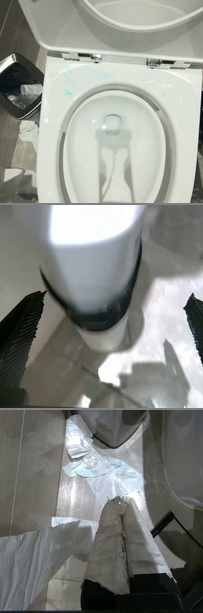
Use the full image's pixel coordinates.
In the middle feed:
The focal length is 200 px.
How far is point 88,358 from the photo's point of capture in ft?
0.839

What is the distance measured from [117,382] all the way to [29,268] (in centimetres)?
21.1

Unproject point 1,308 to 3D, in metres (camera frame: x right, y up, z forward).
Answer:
(-0.146, -0.003, 0.279)

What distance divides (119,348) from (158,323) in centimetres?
6.3

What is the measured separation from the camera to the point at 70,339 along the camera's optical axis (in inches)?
10.43

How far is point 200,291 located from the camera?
27.9 cm

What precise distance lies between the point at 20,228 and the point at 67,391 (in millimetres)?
273

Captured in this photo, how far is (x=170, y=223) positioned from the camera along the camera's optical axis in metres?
0.317

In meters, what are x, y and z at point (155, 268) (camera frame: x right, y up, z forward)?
(0.080, 0.057, 0.293)

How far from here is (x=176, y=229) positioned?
12.29 inches

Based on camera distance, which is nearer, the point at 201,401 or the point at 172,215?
the point at 201,401

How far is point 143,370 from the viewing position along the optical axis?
0.816 feet

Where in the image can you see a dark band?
[100, 320]

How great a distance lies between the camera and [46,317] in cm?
27.6

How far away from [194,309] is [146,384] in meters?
0.163

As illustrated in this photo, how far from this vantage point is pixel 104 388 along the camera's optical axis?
24.3 cm
